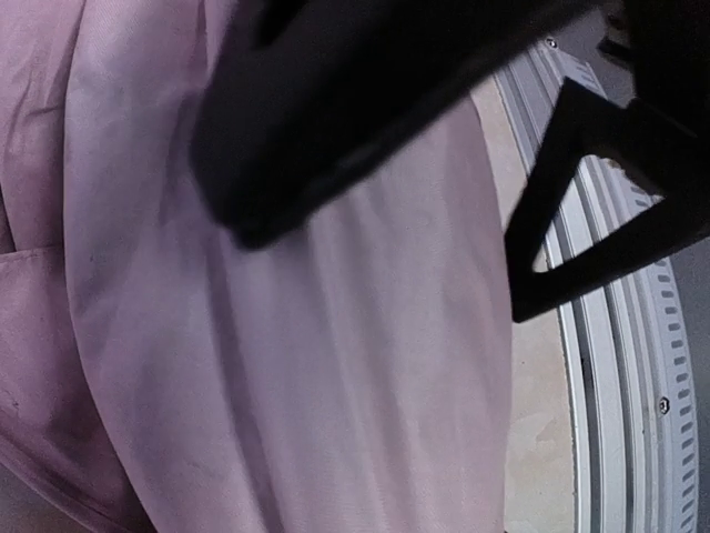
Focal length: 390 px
<question>What distance separates the spot at pixel (643, 462) from the camera? Roughly is fine.</question>
<answer>15 centimetres.</answer>
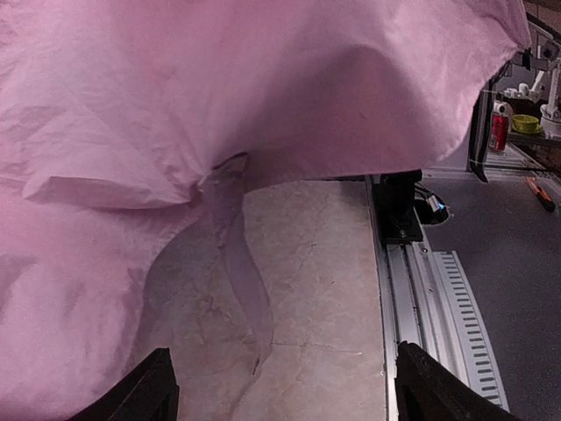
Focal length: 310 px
<question>What distance separates the spot at pixel (294, 208) from the camera? Roughly is fine.</question>
<answer>58 centimetres.</answer>
